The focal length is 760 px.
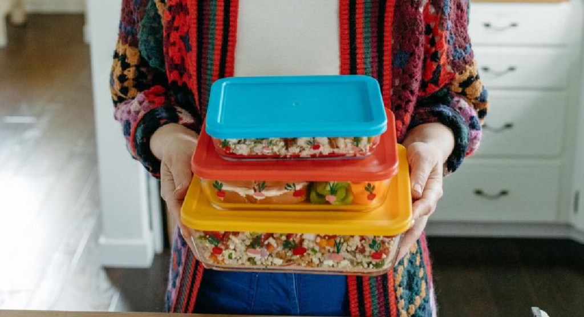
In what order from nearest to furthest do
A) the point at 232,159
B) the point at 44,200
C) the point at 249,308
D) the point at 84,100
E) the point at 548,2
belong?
1. the point at 232,159
2. the point at 249,308
3. the point at 548,2
4. the point at 44,200
5. the point at 84,100

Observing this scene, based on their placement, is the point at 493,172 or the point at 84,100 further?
the point at 84,100

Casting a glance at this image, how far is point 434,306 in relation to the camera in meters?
1.03

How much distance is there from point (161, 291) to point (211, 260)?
1.76m

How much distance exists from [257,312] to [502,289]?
5.39 ft

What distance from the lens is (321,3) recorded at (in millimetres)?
852

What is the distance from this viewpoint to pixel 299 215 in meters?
0.72

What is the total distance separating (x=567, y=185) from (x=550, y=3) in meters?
0.64

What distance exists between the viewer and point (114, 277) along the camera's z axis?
2553mm

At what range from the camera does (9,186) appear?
3.13 meters

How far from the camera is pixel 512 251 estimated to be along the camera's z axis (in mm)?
2605

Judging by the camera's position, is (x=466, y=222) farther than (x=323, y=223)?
Yes

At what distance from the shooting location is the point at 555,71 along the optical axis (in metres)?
2.40

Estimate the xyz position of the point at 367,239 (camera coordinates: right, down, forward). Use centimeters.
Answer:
(7, 8, 74)

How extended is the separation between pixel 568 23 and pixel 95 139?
86.5 inches

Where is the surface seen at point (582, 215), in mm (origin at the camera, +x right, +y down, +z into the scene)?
(970, 191, 2527)

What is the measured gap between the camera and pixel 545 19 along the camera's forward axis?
91.9 inches

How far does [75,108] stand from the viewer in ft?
12.7

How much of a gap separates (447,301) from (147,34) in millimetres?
1671

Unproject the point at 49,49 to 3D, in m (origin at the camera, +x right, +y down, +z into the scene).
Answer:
(-1.50, -0.67, 4.67)

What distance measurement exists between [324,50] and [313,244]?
24 centimetres

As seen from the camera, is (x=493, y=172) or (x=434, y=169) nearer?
(x=434, y=169)

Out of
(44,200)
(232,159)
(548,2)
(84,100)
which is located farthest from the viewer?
(84,100)
